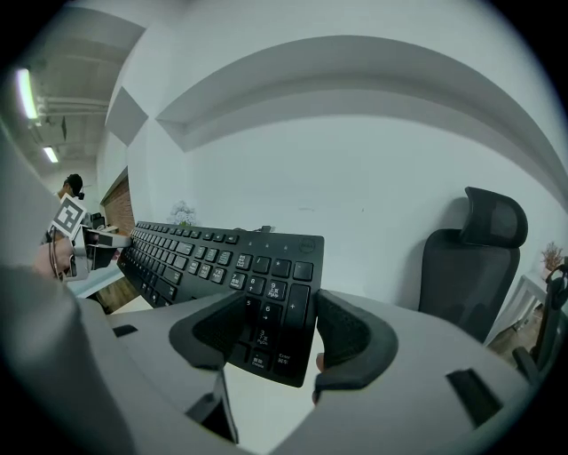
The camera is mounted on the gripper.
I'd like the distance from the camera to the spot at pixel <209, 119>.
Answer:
Around 16.9 inches
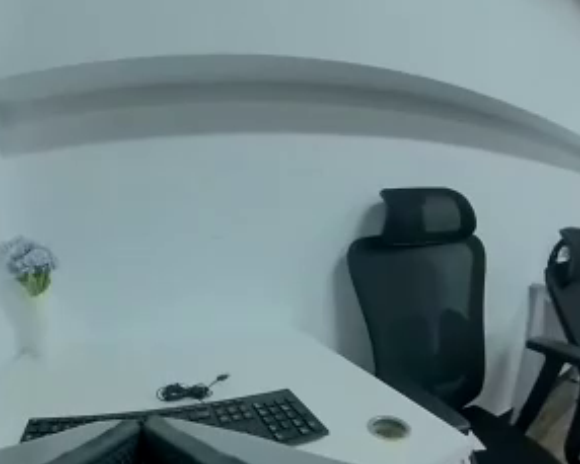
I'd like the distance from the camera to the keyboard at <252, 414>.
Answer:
Around 17.1 inches
